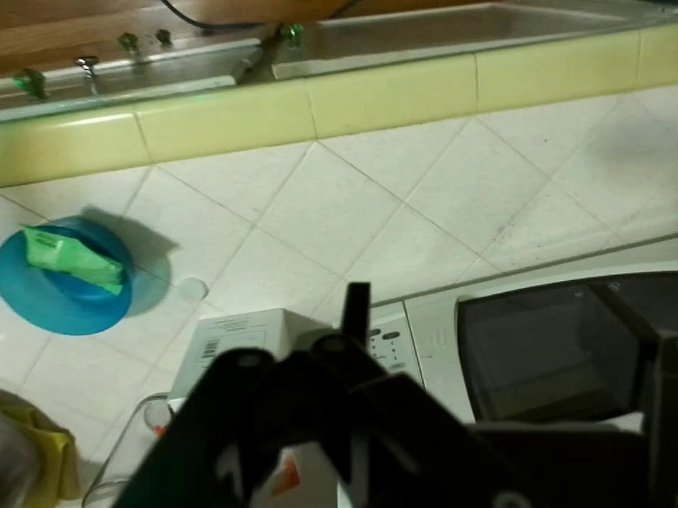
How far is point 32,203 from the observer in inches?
20.17

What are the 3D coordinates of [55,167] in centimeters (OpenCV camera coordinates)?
(-25.7, -7.9, 49.4)

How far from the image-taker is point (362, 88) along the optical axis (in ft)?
1.538

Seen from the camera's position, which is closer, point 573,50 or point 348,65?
point 573,50

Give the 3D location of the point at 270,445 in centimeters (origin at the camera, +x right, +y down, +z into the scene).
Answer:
(-1.5, 4.2, 11.4)

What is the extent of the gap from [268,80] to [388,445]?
1.509 ft

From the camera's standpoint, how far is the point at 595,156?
20.06 inches

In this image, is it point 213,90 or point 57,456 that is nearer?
point 213,90

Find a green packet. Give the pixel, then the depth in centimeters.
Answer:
[72,259], 47.8 centimeters

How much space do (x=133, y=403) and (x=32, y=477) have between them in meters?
0.125

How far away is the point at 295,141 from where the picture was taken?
49.1 cm

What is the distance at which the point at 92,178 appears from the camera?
503 millimetres

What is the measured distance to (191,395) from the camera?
10.5 centimetres

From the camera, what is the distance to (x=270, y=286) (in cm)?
56.5

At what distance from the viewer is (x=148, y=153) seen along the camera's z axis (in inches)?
19.35

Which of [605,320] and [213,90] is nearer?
[605,320]

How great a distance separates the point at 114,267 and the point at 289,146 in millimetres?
193

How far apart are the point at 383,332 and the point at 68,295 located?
31.3 cm

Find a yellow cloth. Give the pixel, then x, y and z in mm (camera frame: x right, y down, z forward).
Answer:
(53,451), at (-330, 231, 630)
